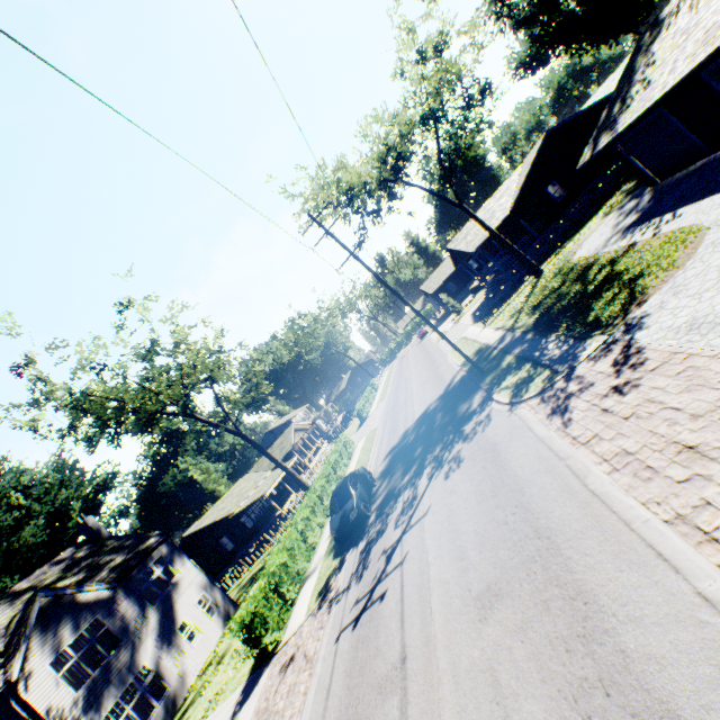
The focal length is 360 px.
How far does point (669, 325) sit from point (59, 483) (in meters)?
67.4

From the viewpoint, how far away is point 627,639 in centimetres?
460

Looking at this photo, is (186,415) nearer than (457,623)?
No

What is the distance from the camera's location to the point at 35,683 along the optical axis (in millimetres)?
15703

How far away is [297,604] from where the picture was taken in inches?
599

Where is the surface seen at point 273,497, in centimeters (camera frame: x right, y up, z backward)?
(-1075, -1721, -4497)

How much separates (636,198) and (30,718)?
37421 millimetres

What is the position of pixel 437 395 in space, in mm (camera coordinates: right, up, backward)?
(5014, -2306, -23422)

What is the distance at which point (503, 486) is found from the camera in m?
9.44

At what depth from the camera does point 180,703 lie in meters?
18.7

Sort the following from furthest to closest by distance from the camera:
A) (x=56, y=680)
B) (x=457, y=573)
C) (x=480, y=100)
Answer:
1. (x=480, y=100)
2. (x=56, y=680)
3. (x=457, y=573)

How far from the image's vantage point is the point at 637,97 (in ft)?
50.7

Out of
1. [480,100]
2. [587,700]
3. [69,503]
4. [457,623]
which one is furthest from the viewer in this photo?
[69,503]

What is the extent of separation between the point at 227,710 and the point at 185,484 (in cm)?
6540

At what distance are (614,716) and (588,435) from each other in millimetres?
5147

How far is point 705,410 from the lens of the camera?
6137mm

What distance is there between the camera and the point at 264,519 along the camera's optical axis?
3728 cm

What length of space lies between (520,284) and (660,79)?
14.0 metres

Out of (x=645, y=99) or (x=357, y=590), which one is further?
(x=645, y=99)

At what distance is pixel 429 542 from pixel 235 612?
2073cm

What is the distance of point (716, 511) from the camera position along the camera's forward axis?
4844mm

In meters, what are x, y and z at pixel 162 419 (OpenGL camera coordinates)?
(-18.51, -5.54, -33.75)

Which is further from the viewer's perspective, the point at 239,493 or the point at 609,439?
the point at 239,493
